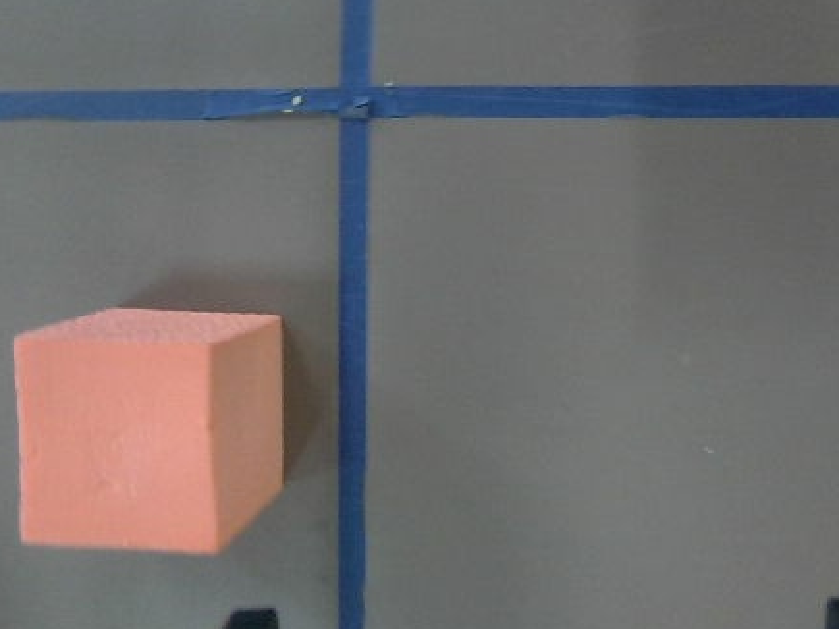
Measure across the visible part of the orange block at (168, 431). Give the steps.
Real size ≈ 8.0 cm
Edges: (20, 431), (280, 431)
Apparent size = 280 - 20 = 260 px
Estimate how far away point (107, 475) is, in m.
0.25
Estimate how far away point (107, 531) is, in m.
0.26
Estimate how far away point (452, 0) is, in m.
0.29
